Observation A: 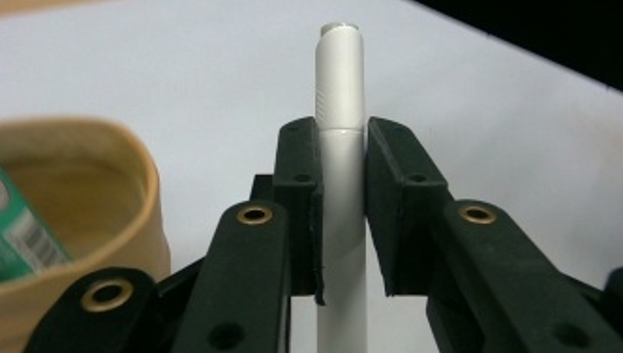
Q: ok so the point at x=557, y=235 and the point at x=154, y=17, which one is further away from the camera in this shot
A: the point at x=154, y=17
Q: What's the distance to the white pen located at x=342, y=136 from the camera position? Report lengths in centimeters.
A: 11.1cm
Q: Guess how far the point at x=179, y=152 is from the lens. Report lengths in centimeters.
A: 24.7cm
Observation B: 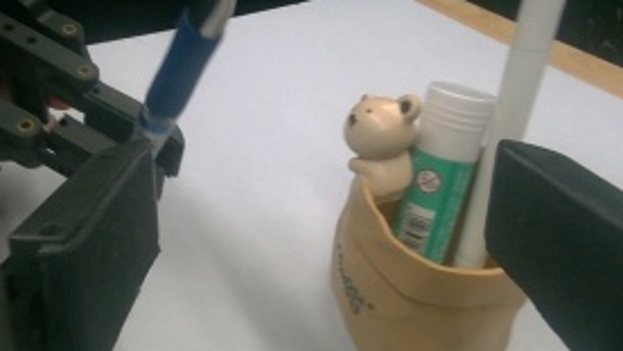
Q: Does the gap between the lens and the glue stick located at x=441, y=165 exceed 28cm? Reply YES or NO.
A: NO
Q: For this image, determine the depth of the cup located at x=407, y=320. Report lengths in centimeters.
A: 18.1cm
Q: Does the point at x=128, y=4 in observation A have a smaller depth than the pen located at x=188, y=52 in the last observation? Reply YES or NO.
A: NO
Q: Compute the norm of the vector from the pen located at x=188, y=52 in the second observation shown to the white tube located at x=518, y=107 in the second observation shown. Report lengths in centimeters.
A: 12.0cm
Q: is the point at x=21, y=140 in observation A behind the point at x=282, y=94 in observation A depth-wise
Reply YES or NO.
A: NO
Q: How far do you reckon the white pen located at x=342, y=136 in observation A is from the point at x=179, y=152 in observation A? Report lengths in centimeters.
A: 16.2cm
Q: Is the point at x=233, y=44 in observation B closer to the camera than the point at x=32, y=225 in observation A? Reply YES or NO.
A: NO
